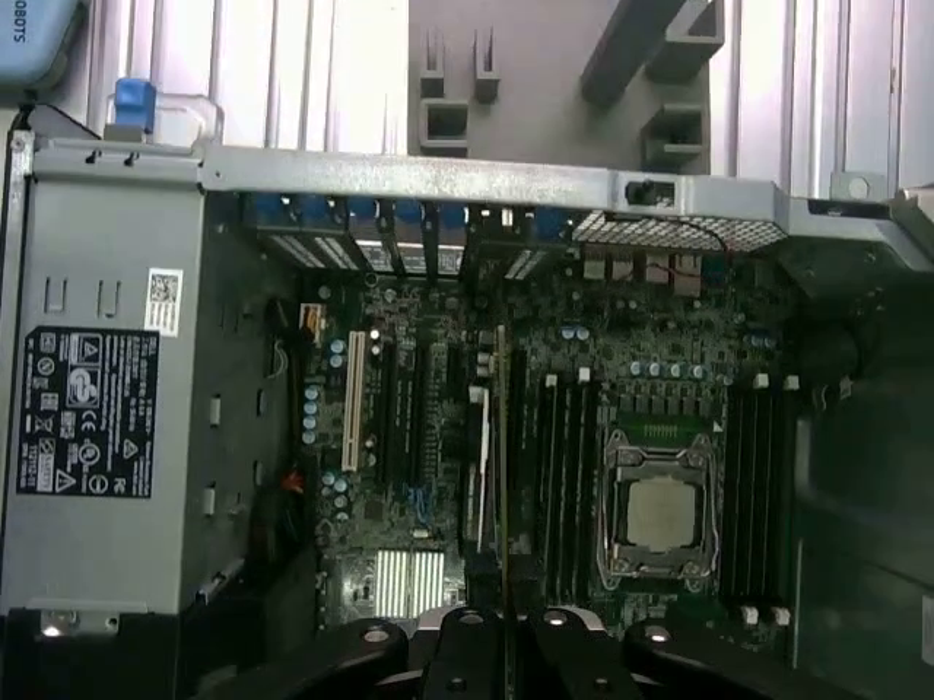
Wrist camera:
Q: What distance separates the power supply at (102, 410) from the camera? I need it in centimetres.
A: Around 21.8 centimetres
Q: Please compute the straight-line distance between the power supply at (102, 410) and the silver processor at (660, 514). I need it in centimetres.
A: Around 31.1 centimetres
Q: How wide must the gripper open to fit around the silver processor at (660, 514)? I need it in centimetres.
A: Around 4.4 centimetres
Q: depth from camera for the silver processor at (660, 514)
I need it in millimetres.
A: Around 366 millimetres
